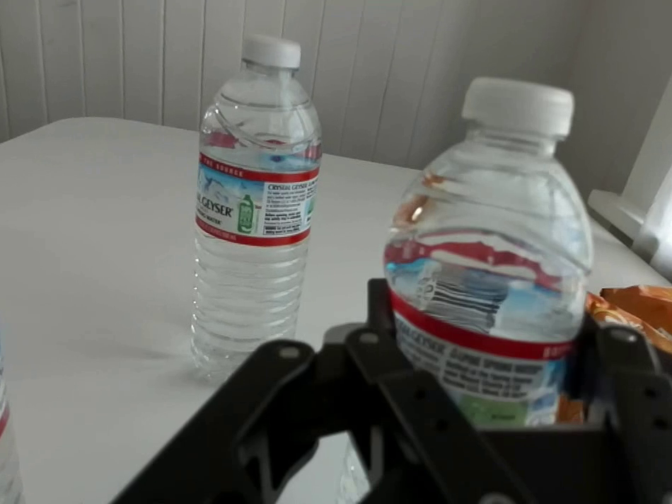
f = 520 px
If the arm is centered on the bottle at pixel (259, 159) and needs to be centered on the white cap at pixel (511, 105), does it move right or left in the camera view?
A: right B: left
Answer: A
If the white cap at pixel (511, 105) and the bottle at pixel (259, 159) were slid sideways until both sat on one line of sight from the camera, which would be hidden behind the other, the white cap at pixel (511, 105) or the bottle at pixel (259, 159)?
A: the bottle B: the white cap
Answer: A
Which thirds line would the white cap at pixel (511, 105) have to cross the centre of the frame to reach: left or right?
A: right B: left
Answer: B
